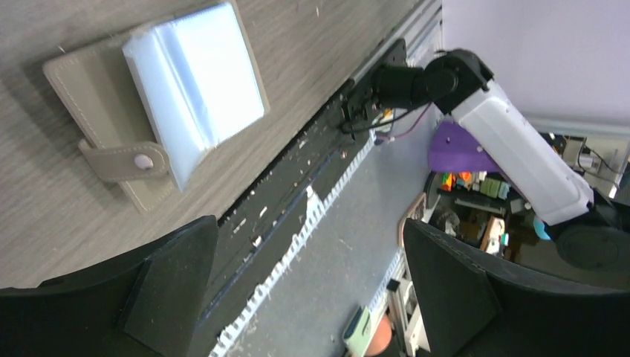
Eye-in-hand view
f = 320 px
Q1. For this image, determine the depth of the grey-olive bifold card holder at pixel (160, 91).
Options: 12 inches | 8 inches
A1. 8 inches

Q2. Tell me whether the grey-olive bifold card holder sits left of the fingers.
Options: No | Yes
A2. Yes

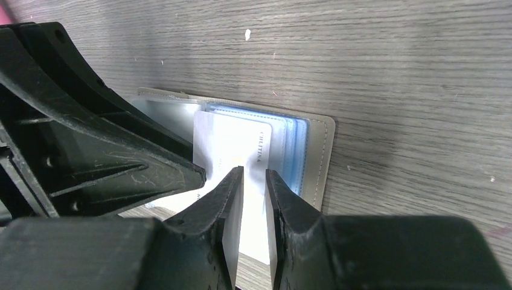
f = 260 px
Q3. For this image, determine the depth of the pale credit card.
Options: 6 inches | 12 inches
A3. 6 inches

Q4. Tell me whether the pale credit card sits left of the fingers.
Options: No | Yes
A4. Yes

